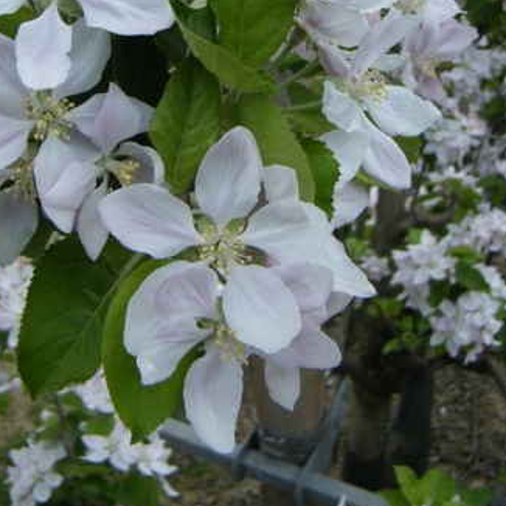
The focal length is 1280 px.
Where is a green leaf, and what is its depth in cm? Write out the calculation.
Position in the image: (126, 368)
Endpoints: (123, 283), (148, 433)
Span in the image = √((148 − 123)² + (433 − 283)²) = 152 px
Actual span ≈ 5.3 cm
Depth = focal length × actual span / span in the image = 1280 × 5.3 / 152 = 44.6 cm
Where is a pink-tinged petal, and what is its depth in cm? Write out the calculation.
Position in the image: (214, 399)
Endpoints: (211, 350), (218, 452)
Span in the image = √((218 − 211)² + (452 − 350)²) = 102 px
Actual span ≈ 3.6 cm
Depth = focal length × actual span / span in the image = 1280 × 3.6 / 102 = 45.2 cm
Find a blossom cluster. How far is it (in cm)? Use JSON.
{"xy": [95, 132], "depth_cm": 44.8}
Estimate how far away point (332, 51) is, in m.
0.487
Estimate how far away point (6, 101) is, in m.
0.446
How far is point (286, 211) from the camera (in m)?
0.434
